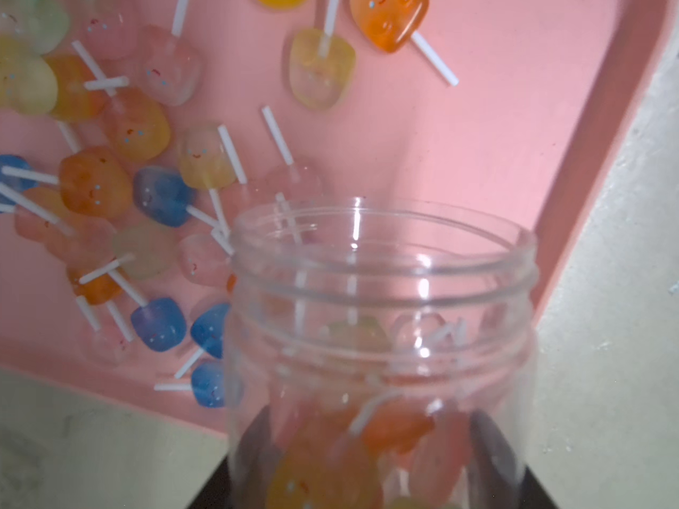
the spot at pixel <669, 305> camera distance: 124 millimeters
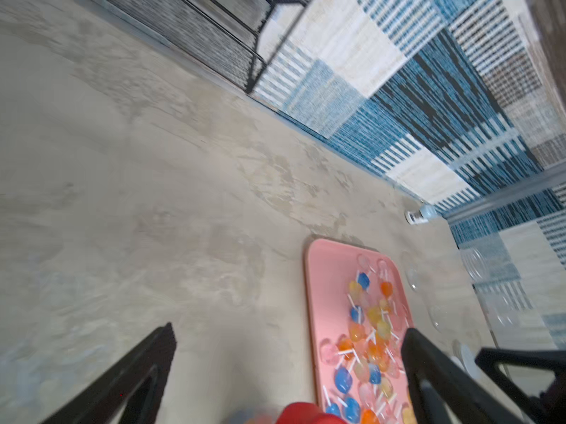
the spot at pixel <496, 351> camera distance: 183 millimeters
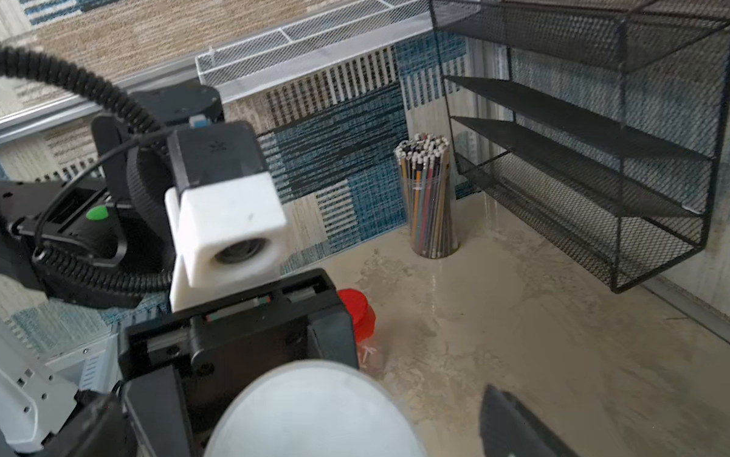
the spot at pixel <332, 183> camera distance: 809 millimeters
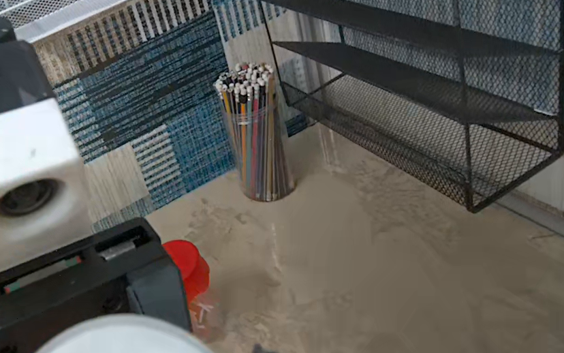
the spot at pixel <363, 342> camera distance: 558 millimeters
